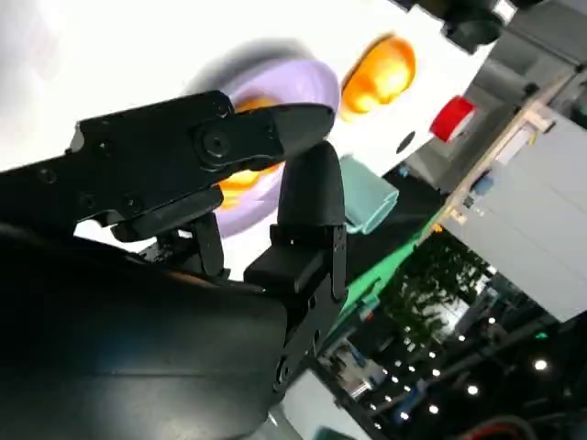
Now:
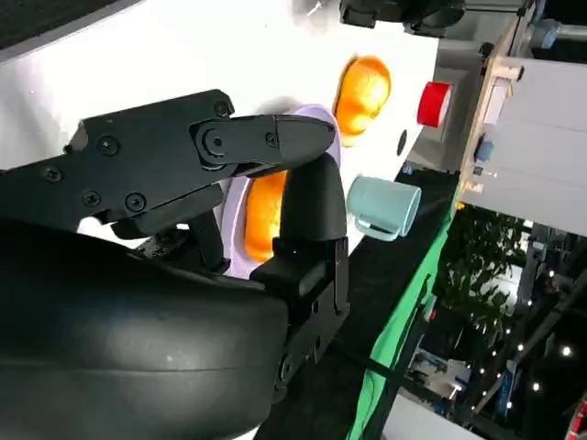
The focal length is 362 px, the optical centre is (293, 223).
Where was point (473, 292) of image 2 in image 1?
[416, 310]
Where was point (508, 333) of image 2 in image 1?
[432, 357]
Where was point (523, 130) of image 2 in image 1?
[526, 182]
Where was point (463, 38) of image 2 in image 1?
[516, 69]
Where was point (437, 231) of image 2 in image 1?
[403, 242]
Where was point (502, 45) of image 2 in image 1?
[546, 92]
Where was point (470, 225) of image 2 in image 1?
[440, 250]
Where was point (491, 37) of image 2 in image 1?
[540, 79]
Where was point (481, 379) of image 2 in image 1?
[391, 386]
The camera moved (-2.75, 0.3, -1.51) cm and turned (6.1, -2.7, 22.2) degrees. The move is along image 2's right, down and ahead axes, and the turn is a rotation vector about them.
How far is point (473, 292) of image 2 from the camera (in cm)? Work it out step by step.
In image 1: (416, 310)
Lens distortion: small
Corrected for the turn = (416, 310) rotated by (-6.1, 2.7, -22.2) degrees = (471, 294)
Parallax in x = 471 - 473 = -2 px, too small to triangulate
Depth ≈ 392.7 cm
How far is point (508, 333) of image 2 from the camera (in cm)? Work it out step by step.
In image 1: (432, 357)
Lens distortion: small
Corrected for the turn = (432, 357) rotated by (-6.1, 2.7, -22.2) degrees = (508, 334)
Parallax in y = 334 - 333 = 1 px, too small to triangulate
Depth ≈ 431.9 cm
